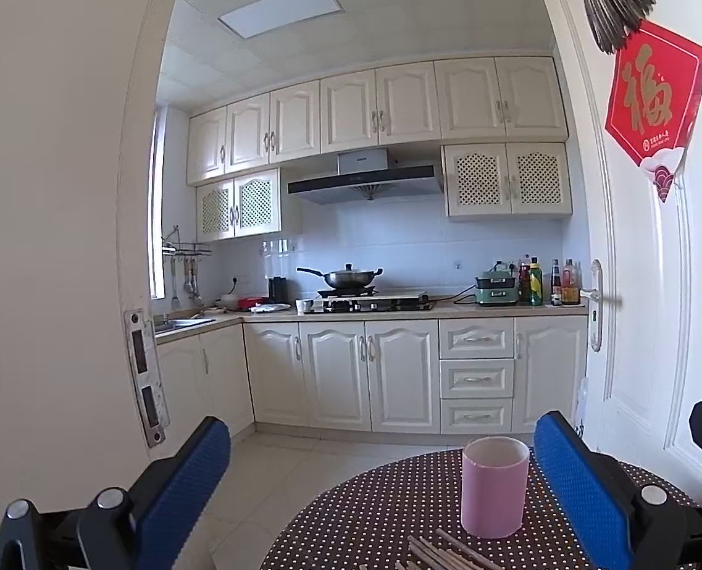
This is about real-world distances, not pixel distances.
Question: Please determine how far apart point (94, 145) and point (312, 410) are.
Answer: approx. 7.2 feet

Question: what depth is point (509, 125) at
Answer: approx. 6.5 feet

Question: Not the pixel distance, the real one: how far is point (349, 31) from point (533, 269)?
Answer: approx. 5.6 feet

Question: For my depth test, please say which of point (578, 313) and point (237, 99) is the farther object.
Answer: point (237, 99)

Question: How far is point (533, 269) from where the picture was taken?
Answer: approx. 6.6 feet

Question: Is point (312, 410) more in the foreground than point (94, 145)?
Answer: no

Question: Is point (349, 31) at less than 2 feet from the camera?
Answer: no

